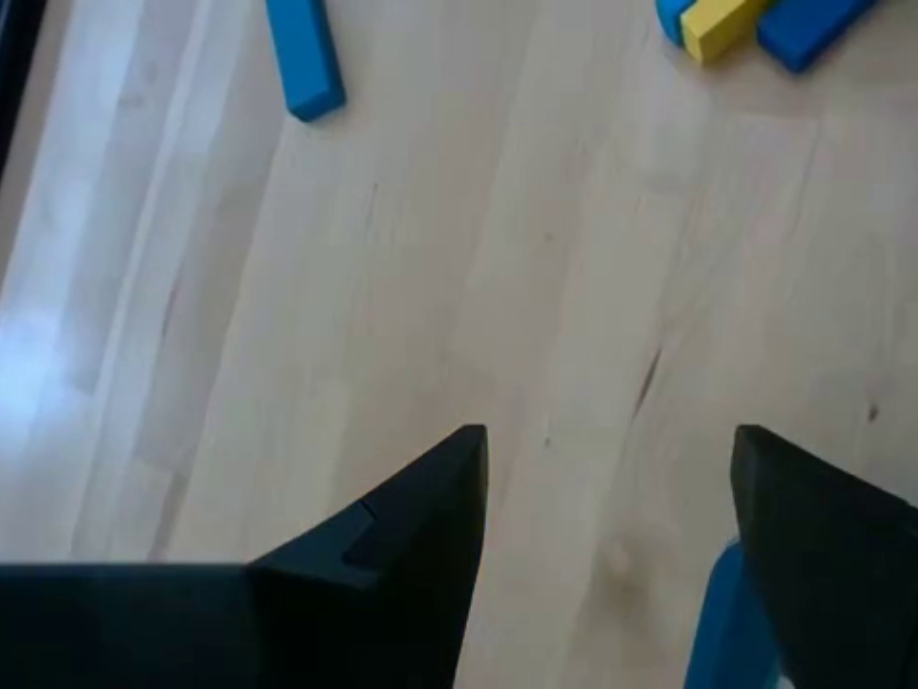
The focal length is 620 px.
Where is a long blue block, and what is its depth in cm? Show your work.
Pixel: (314, 94)
Opposite edges: (278, 63), (334, 50)
Size in pixels = √((334 - 278)² + (63 - 50)²) = 57 px
True size ≈ 3.2 cm
Distance from the camera = focal length × true size / size in pixels = 620 × 3.2 / 57 = 34.8 cm
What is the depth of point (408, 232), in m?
0.318
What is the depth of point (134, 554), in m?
0.361
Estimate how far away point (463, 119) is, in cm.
31.3
